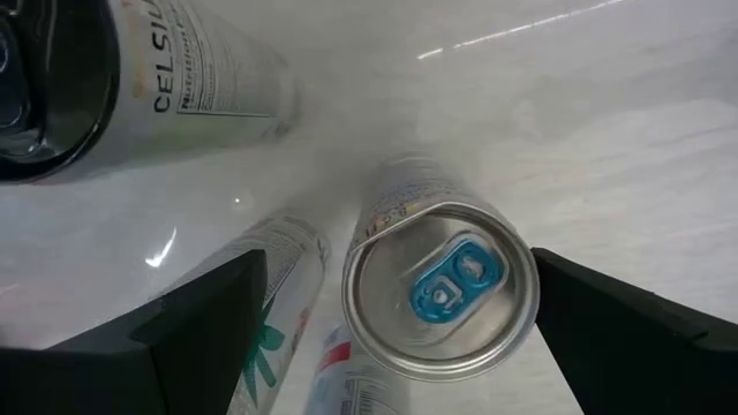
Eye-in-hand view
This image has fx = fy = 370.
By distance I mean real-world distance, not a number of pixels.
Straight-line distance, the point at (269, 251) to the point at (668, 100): 23.5 centimetres.
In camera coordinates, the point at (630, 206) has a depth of 22.5 centimetres.
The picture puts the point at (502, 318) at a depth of 10.2 centimetres.
